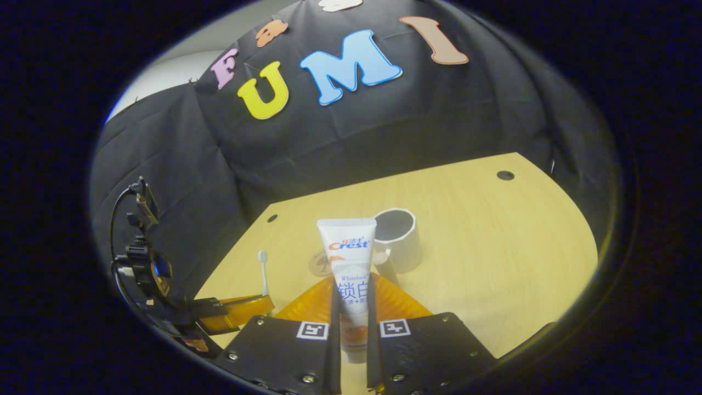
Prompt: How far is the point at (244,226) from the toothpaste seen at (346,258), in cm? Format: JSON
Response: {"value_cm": 103.8}

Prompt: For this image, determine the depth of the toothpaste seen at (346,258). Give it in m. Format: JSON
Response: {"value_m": 0.124}

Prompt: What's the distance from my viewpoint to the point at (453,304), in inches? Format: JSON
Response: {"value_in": 7.1}

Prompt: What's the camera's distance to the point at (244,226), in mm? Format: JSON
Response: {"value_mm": 922}

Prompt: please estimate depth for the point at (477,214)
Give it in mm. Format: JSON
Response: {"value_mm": 302}

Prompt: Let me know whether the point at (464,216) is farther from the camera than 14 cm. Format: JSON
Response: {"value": true}

